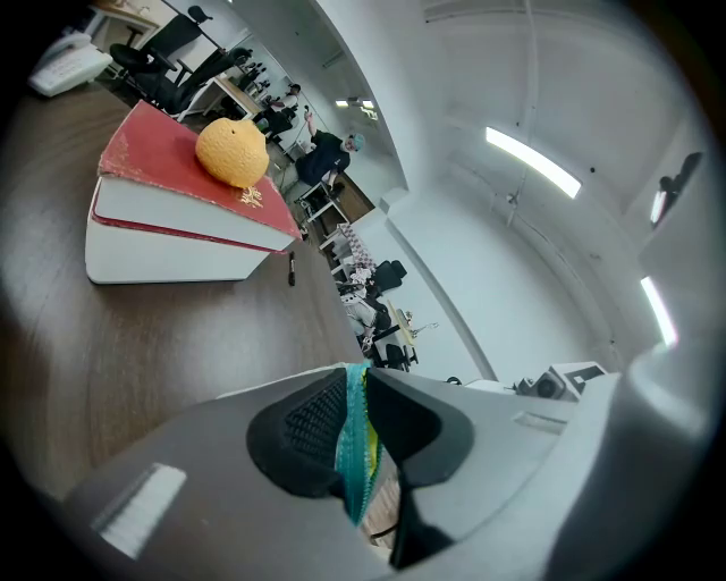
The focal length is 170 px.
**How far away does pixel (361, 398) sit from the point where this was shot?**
Approx. 10.0 cm.

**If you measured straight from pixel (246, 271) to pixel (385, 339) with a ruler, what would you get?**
Approx. 231.2 cm.

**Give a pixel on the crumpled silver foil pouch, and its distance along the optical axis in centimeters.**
Crumpled silver foil pouch not found.

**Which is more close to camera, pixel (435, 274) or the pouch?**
The pouch.

